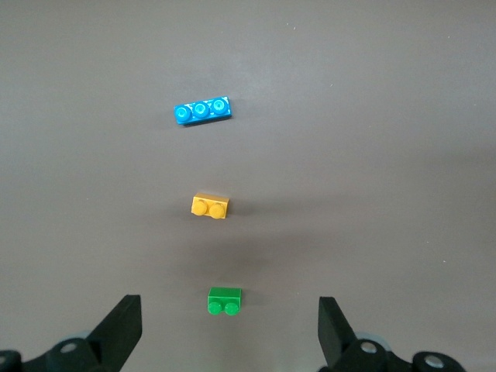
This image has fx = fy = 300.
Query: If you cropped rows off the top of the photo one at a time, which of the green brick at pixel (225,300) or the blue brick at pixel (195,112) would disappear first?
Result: The blue brick.
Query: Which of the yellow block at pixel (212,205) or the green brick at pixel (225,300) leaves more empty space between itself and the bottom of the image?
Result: The yellow block.
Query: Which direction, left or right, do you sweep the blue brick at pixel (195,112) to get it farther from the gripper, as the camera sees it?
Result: Left.
